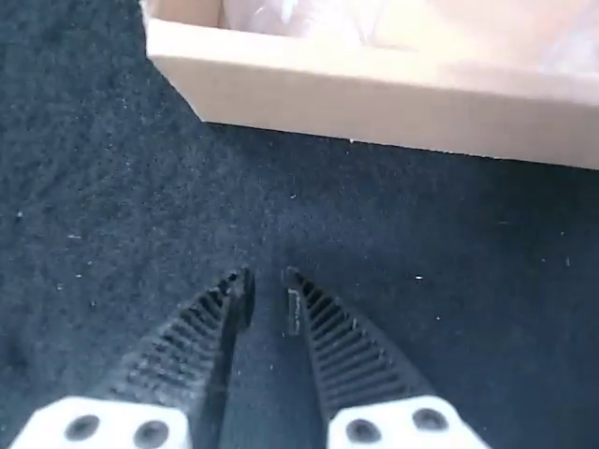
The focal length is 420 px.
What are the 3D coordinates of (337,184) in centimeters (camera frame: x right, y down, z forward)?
(1.4, -1.2, 14.1)

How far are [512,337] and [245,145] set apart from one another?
0.11 metres

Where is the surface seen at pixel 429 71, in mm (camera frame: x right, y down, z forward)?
(29, -32, 91)

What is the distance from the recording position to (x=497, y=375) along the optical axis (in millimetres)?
136

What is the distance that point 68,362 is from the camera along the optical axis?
141 mm

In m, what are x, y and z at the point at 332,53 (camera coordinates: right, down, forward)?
(0.008, -0.036, 0.092)

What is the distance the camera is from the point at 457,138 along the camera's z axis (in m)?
0.13

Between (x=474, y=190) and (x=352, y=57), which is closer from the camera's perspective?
(x=352, y=57)

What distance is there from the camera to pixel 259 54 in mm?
93

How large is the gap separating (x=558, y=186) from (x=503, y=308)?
0.04 meters

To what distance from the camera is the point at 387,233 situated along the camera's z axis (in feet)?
0.46

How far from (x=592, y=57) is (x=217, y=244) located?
0.14 metres

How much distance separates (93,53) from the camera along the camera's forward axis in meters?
0.15

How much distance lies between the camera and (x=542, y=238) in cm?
13.7

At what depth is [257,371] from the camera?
0.455 feet

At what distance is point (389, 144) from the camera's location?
14.2 centimetres

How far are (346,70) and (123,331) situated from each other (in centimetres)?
10.9

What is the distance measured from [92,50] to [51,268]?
0.07 meters

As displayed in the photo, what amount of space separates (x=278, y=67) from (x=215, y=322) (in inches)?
2.39

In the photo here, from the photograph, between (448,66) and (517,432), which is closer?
(448,66)

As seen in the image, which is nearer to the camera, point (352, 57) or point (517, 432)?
point (352, 57)
